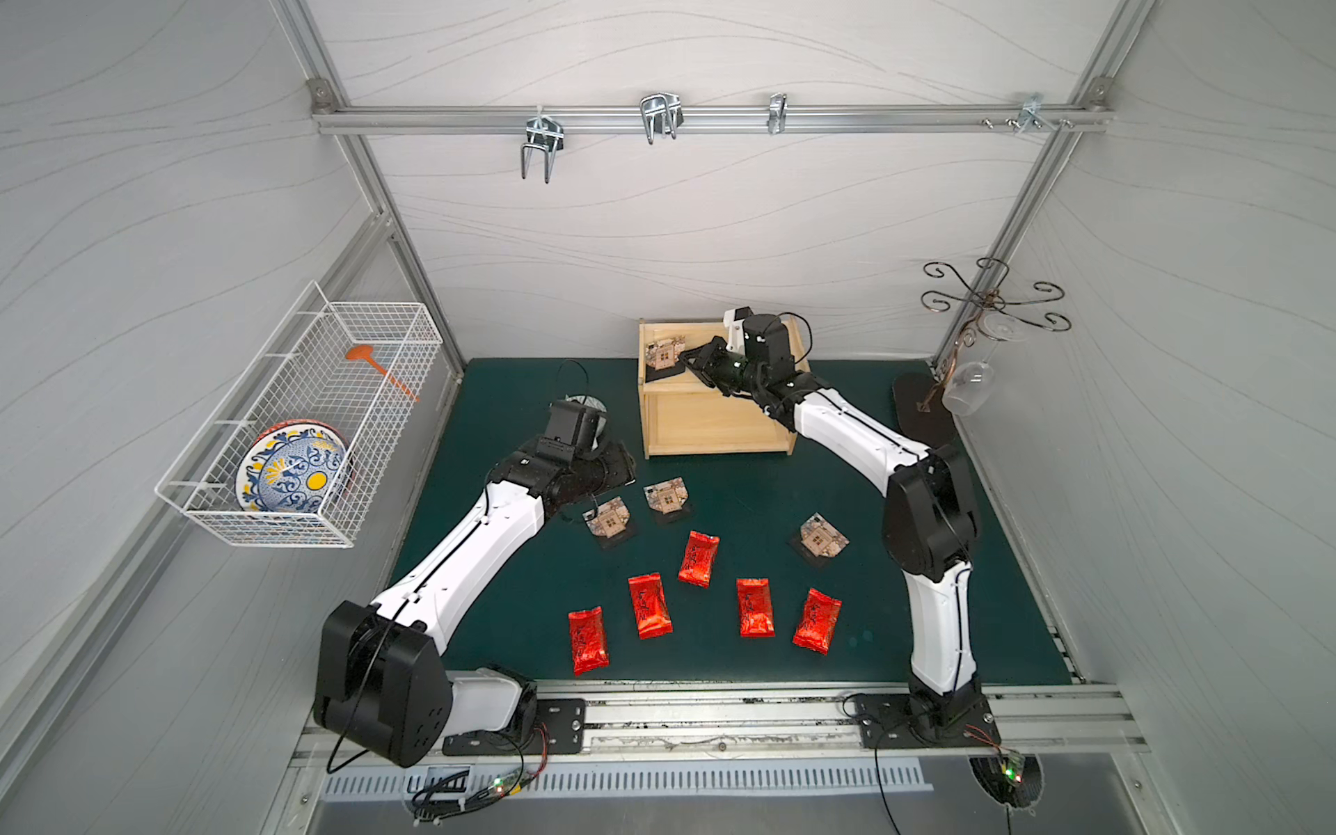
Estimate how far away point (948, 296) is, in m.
0.901
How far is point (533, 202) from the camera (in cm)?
95.2
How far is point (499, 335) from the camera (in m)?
1.199
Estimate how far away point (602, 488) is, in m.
0.747
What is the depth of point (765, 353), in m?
0.729
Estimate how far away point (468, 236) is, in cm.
100.4
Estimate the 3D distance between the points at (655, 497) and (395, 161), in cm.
76.4
